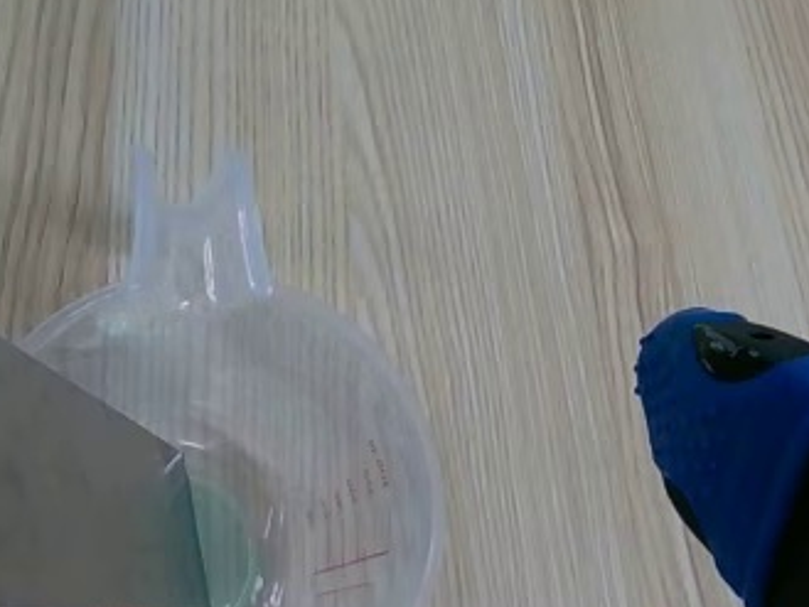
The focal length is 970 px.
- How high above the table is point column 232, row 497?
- about 0 centimeters
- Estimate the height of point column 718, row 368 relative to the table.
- about 19 centimeters
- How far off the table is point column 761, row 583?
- about 18 centimeters
